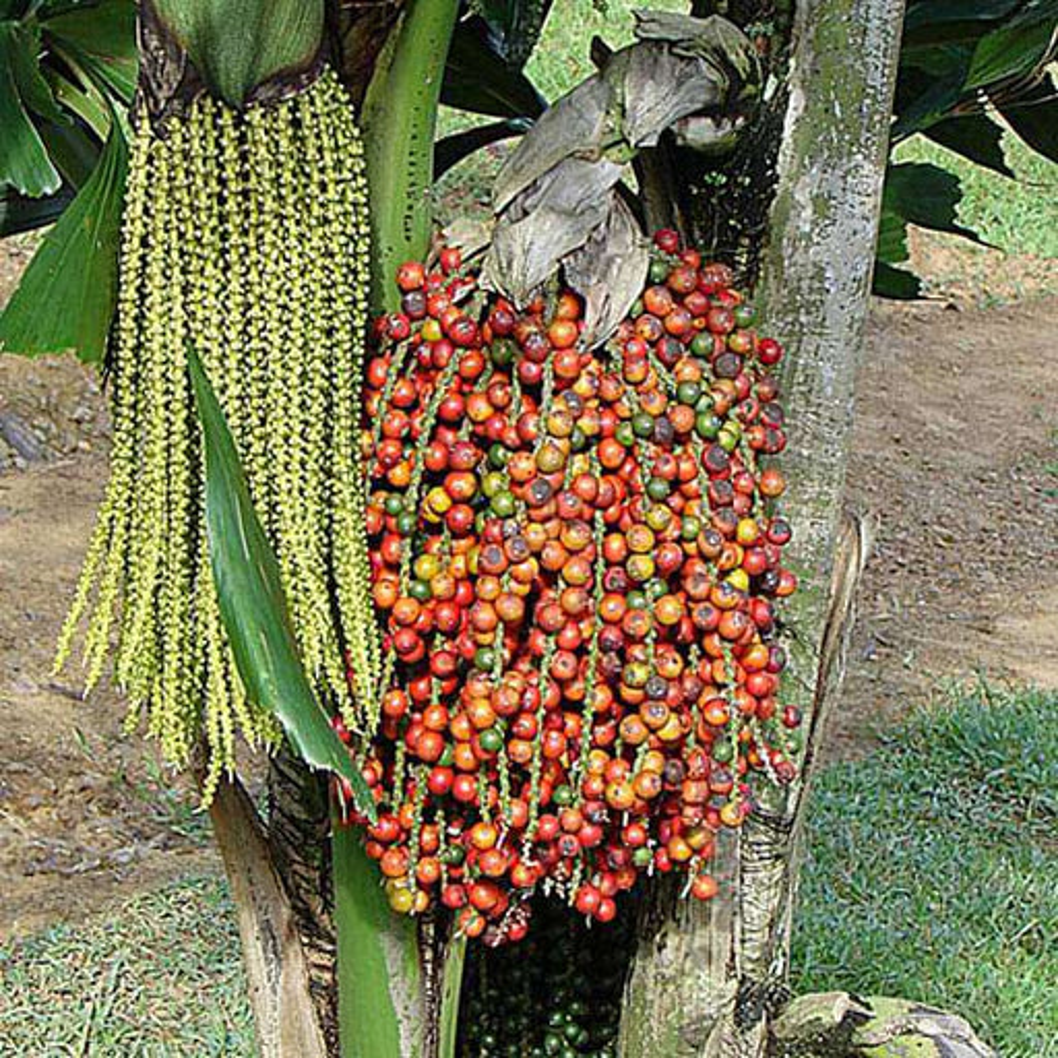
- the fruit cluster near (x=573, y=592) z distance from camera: 6 ft
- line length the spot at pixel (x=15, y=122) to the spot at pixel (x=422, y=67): 1 ft
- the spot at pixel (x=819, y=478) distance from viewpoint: 7 ft
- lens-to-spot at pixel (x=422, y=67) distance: 6 ft
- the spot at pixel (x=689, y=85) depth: 6 ft
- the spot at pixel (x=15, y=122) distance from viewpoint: 6 ft
